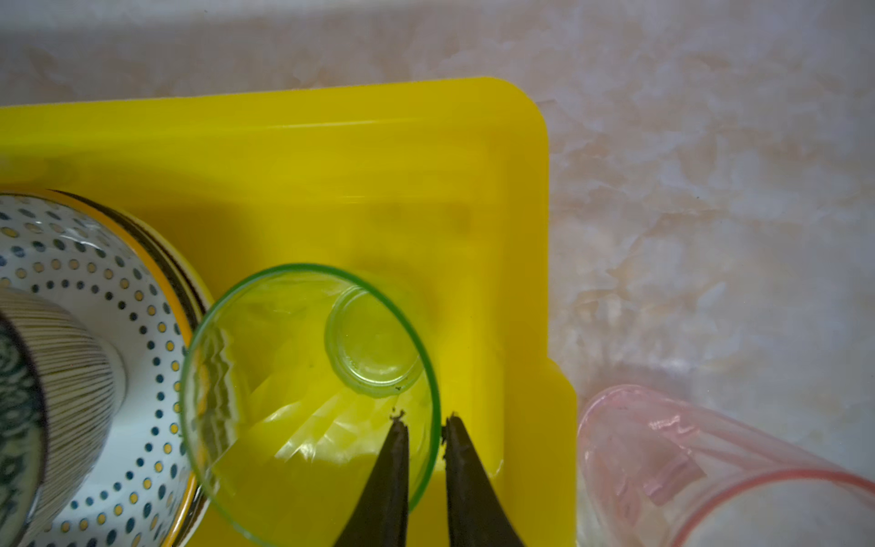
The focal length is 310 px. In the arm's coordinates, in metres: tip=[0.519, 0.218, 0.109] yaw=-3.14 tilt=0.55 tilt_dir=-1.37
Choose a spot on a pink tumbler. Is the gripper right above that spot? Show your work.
Pink tumbler: pixel (686, 450)
Going straight down, the gripper lands at: (438, 361)
Error right in the image ≈ 0.138 m
Error up in the image ≈ -0.043 m
Image right, in the arm's axes = (cos(yaw), sin(yaw)) = (cos(-3.14), sin(-3.14)) = (-1.000, -0.002)
Image up, in the arm's axes = (-sin(yaw), cos(yaw)) = (0.002, -1.000)
Move = error right × image right + error up × image up = 0.138 × (-1.000, -0.002) + (-0.043) × (0.002, -1.000) = (-0.138, 0.043) m
Goal = tip + move = (0.519, 0.218) + (-0.138, 0.043) = (0.381, 0.261) m
Distance to move = √((-0.138)² + 0.043²) = 0.145 m
Lined up (within 0.02 m)? 0.145 ≥ 0.02, so no
